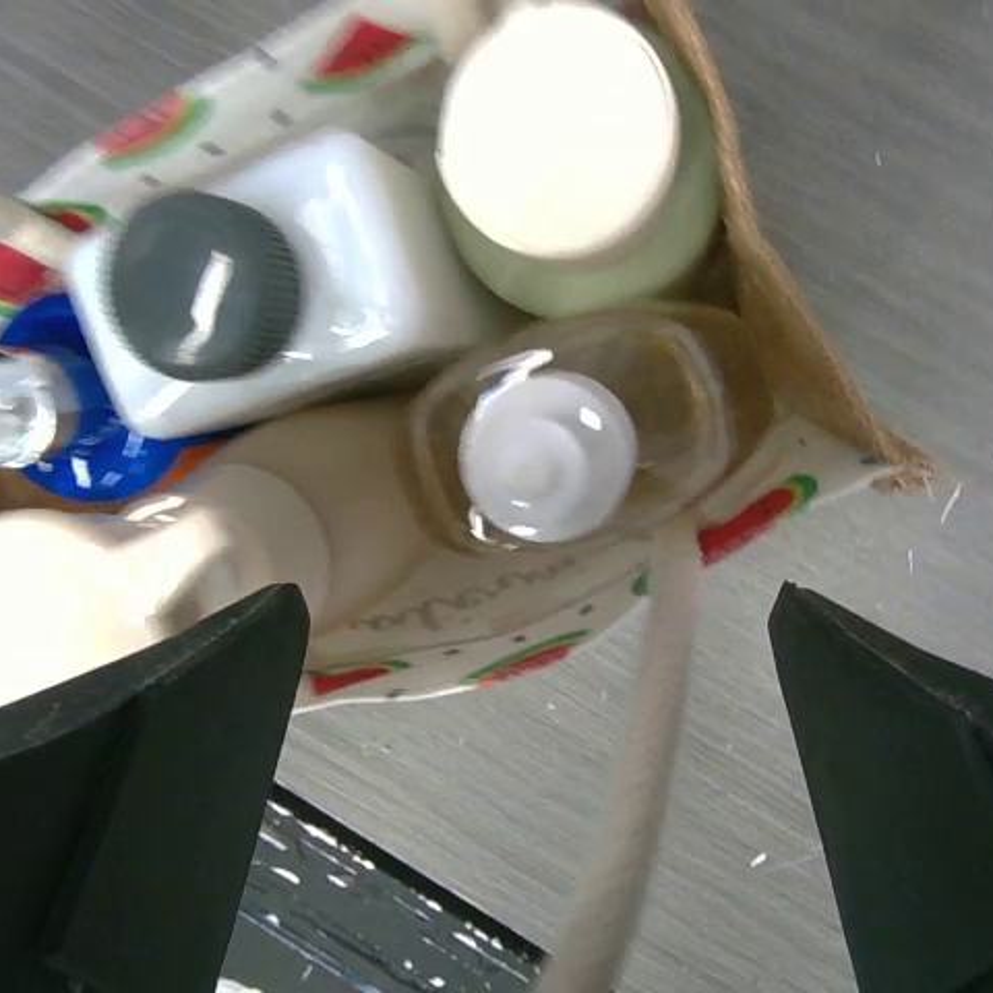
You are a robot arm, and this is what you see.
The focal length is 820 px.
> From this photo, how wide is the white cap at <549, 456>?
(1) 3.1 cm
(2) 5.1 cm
(1) 3.1 cm
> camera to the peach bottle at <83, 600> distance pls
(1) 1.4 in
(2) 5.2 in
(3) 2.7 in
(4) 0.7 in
(2) 5.2 in
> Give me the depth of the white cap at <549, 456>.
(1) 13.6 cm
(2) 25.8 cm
(1) 13.6 cm
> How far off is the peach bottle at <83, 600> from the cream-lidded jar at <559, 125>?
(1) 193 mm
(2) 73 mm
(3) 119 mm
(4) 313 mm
(3) 119 mm
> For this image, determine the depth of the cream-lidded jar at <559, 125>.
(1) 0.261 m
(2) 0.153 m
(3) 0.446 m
(2) 0.153 m
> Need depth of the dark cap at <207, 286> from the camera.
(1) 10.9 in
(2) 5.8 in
(2) 5.8 in
